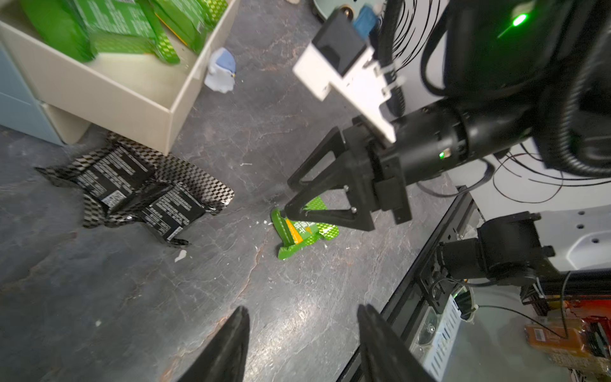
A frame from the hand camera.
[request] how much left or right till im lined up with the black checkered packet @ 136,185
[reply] 13.9 centimetres left
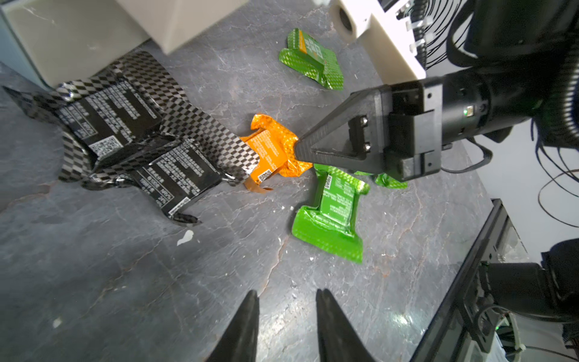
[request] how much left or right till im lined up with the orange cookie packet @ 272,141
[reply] 1.3 centimetres left
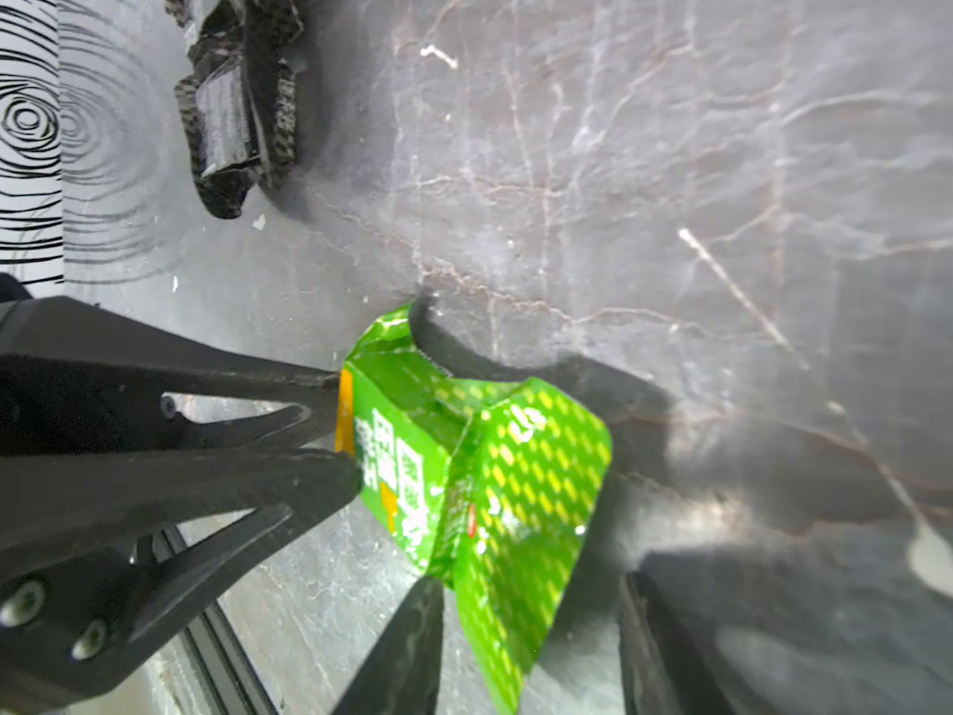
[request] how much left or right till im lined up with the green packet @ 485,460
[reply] 1.0 centimetres left
